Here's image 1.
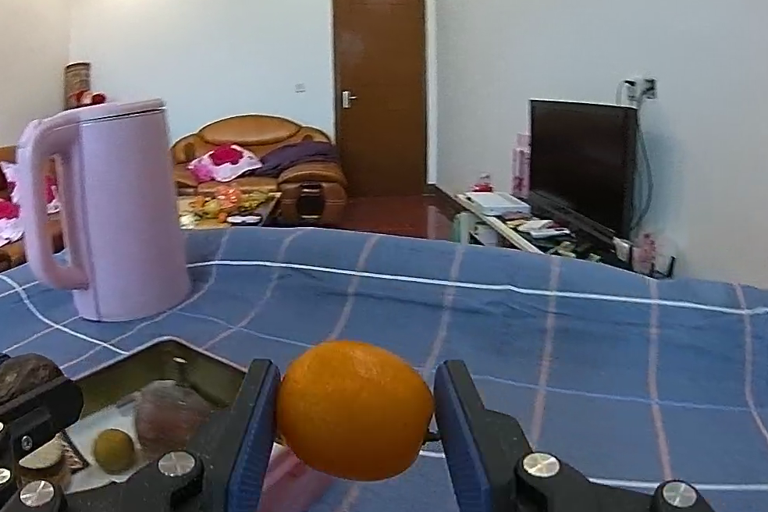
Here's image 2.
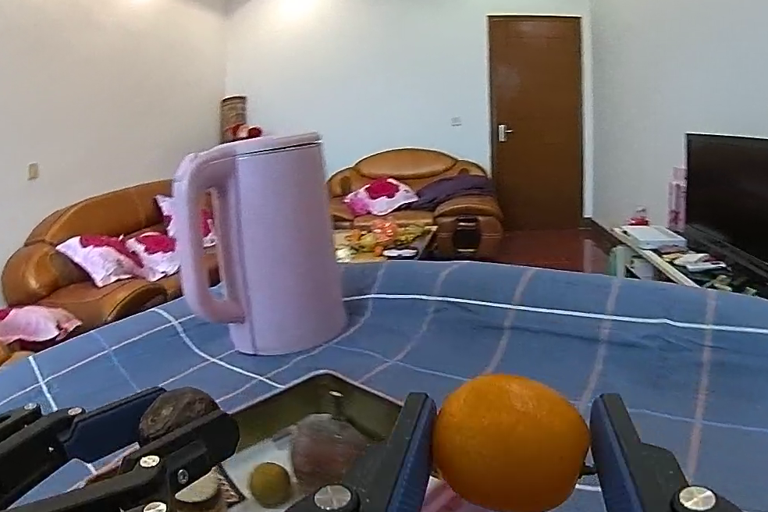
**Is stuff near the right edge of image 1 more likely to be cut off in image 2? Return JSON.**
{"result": "yes"}

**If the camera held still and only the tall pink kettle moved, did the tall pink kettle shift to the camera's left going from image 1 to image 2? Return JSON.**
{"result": "no"}

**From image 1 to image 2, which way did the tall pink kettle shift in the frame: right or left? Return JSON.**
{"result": "right"}

